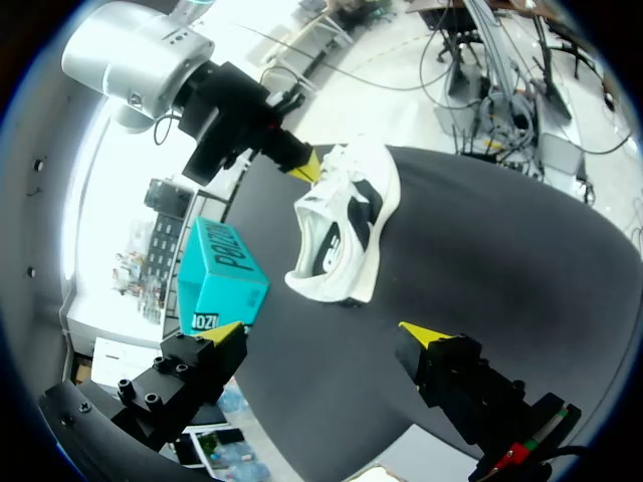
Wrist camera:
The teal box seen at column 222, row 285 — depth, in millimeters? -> 407 millimeters
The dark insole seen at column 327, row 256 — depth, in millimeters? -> 317 millimeters
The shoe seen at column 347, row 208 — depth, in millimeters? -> 269 millimeters
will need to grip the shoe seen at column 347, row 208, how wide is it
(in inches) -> 5.1 inches
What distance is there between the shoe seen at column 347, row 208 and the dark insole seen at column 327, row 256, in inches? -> 3.3 inches
